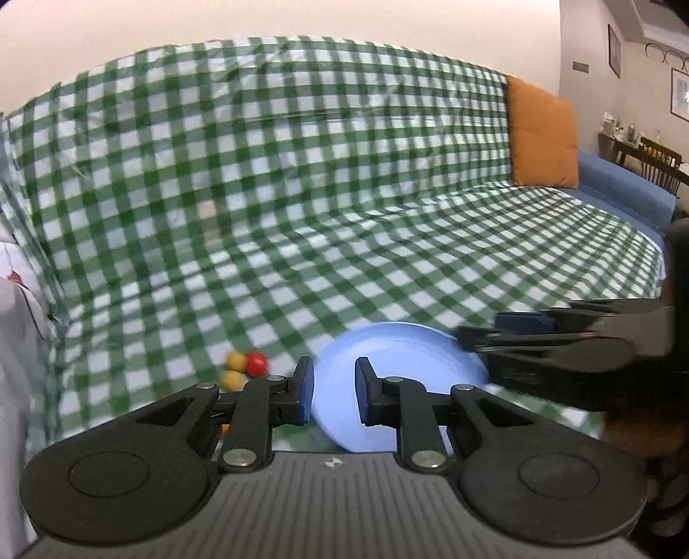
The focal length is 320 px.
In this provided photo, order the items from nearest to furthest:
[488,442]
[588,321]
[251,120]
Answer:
[488,442] < [588,321] < [251,120]

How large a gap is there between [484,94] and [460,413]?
1126mm

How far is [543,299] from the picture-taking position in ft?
1.55

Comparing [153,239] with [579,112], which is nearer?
[153,239]

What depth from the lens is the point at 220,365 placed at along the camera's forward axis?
38.3 cm

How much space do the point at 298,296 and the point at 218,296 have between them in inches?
5.06

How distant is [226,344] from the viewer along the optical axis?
41.0 cm

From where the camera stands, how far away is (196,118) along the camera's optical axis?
1.597 feet

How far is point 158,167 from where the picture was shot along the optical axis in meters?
0.47

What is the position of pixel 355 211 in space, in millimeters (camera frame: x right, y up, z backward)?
(44, 177, -732)

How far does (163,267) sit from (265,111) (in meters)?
0.36

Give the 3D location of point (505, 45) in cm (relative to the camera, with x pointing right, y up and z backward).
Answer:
(75.2, 107.5, -96.4)

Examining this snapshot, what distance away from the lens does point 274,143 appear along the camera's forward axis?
0.59 m

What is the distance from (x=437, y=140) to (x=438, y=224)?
0.898 feet

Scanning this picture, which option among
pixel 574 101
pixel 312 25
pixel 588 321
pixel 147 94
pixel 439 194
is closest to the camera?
pixel 588 321

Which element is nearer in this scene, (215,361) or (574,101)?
(215,361)

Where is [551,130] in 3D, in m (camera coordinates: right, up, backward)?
(0.857, 0.623, -0.949)

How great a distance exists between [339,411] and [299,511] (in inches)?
11.46

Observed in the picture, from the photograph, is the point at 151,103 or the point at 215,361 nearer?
the point at 215,361

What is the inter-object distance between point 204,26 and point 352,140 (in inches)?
17.38

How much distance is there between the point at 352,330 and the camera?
17.07 inches

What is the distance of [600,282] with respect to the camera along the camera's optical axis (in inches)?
20.20

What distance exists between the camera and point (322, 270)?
54.7cm
